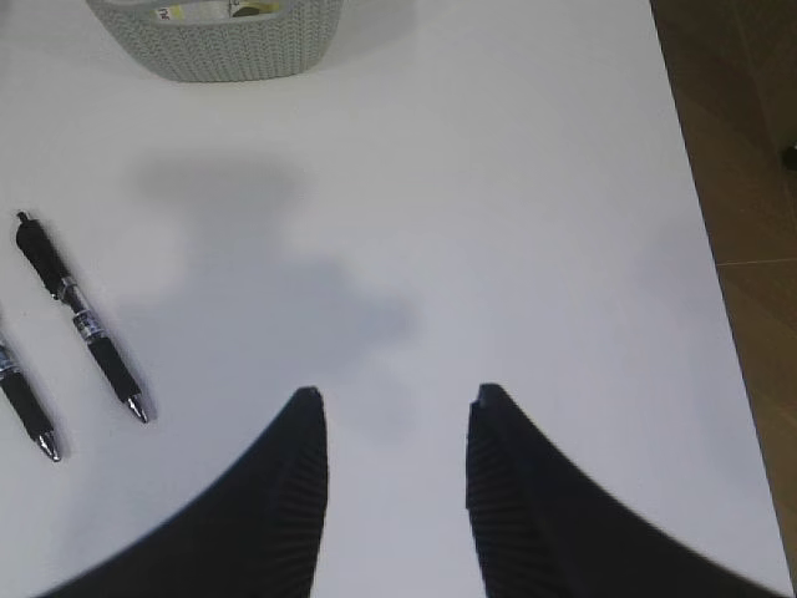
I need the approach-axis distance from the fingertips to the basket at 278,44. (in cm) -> 28.6 centimeters
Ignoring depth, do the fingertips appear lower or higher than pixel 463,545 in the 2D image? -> higher
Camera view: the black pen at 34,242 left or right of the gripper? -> left
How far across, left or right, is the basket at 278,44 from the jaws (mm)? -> left 63 millimeters
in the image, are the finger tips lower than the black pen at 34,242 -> yes
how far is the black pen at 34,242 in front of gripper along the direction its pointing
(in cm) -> 23.9 centimeters
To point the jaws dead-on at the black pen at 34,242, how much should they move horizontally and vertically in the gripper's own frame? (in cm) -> left 20.4 centimeters / down 5.7 centimeters
